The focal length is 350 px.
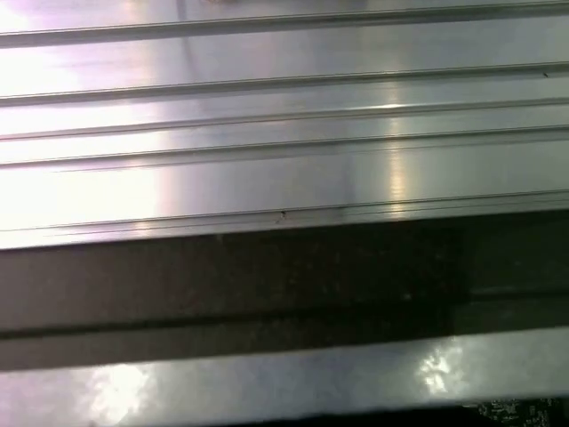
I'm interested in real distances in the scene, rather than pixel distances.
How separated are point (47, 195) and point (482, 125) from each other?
268 mm

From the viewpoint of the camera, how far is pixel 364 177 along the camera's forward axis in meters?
0.214

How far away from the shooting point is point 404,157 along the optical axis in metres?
0.215

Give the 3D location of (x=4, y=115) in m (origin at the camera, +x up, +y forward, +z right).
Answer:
(0.062, 0.210, -0.170)

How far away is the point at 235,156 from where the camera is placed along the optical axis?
213mm

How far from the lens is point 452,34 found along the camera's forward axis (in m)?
0.213

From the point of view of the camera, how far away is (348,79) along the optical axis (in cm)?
21.4

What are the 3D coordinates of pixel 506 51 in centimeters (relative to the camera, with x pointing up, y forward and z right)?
(10.2, 21.3, 13.6)

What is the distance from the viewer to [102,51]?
212 millimetres

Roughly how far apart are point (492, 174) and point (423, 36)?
0.310ft

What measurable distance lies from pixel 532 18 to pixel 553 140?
3.00 inches

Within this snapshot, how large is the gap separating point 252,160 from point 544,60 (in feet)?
0.618

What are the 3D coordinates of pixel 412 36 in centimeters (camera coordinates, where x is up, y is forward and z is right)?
(11.1, 21.4, 7.8)

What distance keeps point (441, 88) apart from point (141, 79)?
18.3 cm

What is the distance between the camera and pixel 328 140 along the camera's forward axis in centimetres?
21.2

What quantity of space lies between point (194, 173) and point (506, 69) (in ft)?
0.661

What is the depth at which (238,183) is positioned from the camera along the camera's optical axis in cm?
21.3

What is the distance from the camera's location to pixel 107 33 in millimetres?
212
